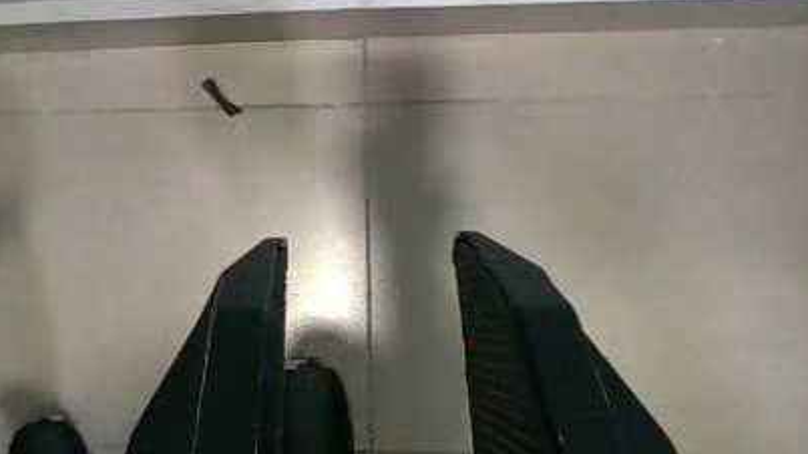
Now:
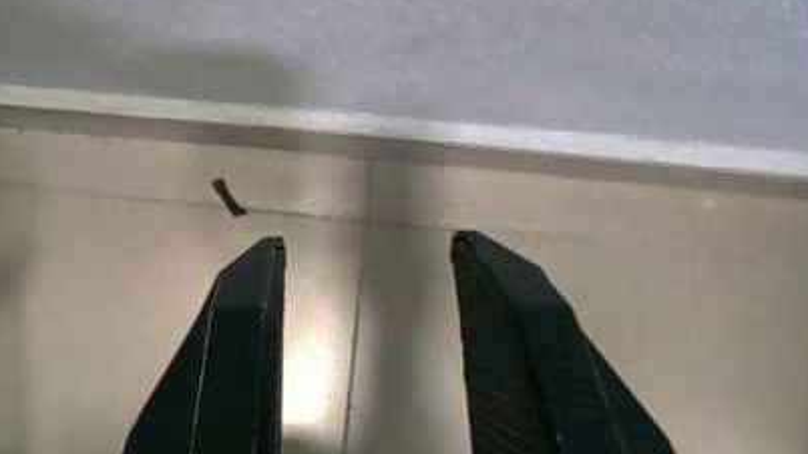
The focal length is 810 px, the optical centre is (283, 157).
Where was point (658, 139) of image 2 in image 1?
out of view
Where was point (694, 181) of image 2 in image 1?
[703, 19]
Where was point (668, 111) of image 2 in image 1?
out of view
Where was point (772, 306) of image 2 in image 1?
[795, 140]
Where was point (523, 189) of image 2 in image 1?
[525, 52]
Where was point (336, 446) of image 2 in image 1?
[361, 334]
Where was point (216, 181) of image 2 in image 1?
[206, 82]
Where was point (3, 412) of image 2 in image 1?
[23, 341]
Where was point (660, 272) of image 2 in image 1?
[675, 119]
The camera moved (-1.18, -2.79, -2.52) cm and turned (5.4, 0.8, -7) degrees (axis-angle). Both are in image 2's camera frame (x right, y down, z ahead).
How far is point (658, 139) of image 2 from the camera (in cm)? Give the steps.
Same point in image 1: out of view, so can't triangulate
Depth by eye ≈ 59.6 cm
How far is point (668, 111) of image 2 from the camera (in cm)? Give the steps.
Same point in image 1: out of view, so can't triangulate
Depth by eye ≈ 51.5 cm
